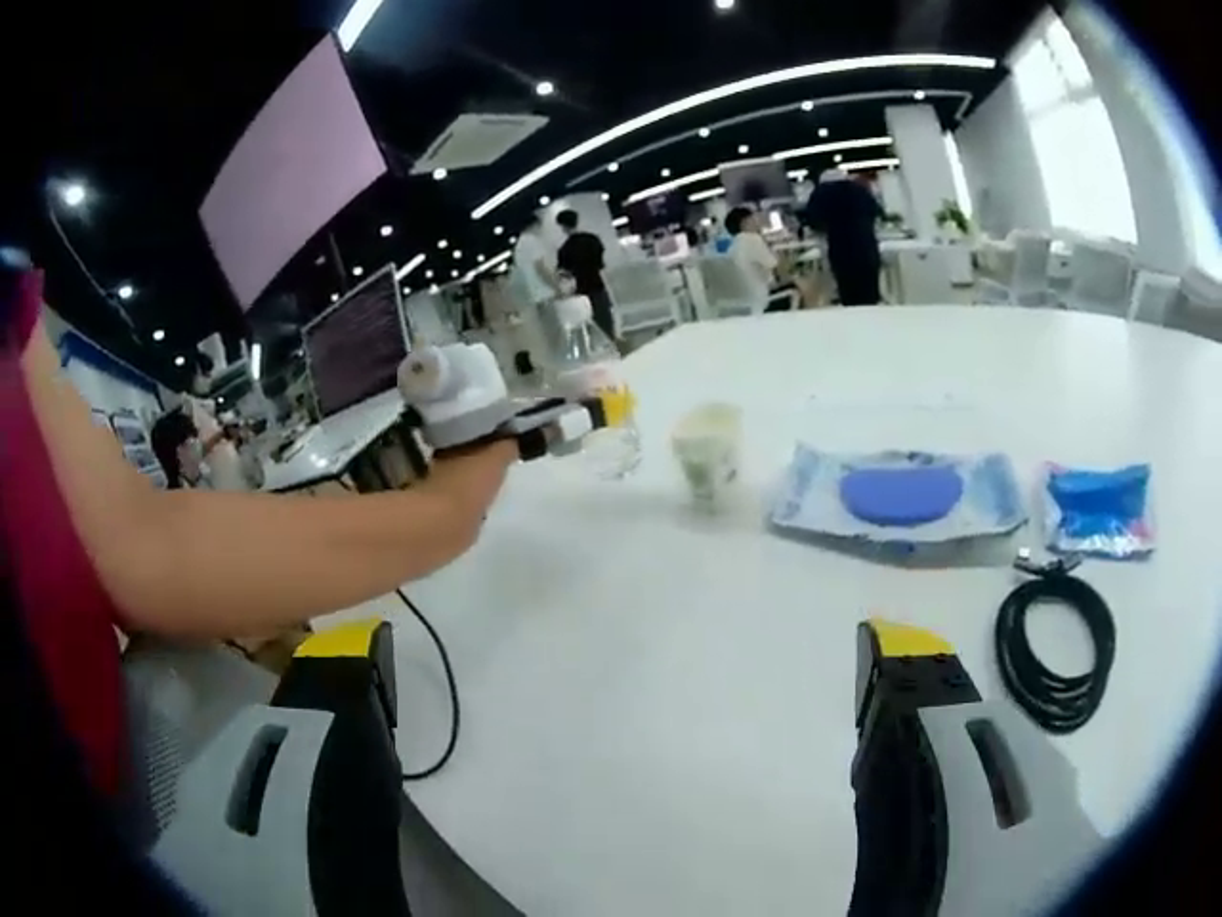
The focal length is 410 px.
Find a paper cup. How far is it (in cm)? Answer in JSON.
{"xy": [707, 438], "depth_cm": 32.0}
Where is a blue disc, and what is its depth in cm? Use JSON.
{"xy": [905, 497], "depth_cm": 25.8}
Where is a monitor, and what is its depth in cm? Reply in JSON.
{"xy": [358, 344], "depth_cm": 64.3}
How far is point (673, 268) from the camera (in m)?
3.241
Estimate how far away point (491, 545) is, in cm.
41.7
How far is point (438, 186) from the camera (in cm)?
349.7
